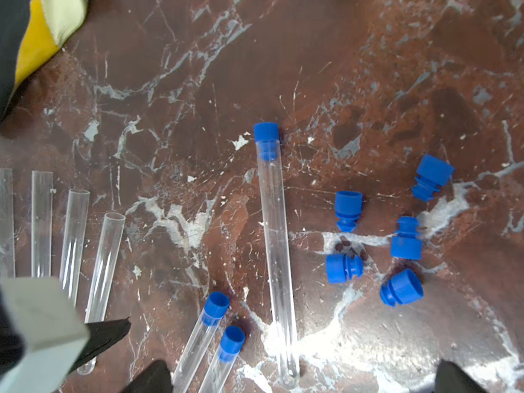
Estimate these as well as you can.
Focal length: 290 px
Report the depth value at the blue stopper near (x=436, y=172). Measure in millimeters.
Answer:
The camera is 143 mm from the blue stopper near (x=436, y=172).
Hey, is the hand aimed at the test tube near (x=271, y=182) to within about 10 mm? True or false?
Answer:
false
You're looking through the wrist camera. How would you move to aim straight at the blue stopper near (x=436, y=172)? Measure in millimeters.
Answer:
I'd say 66 mm right and 39 mm up.
Going 200 mm along the direction the fingers point: short of the test tube near (x=271, y=182) still? True or false?
Answer:
false
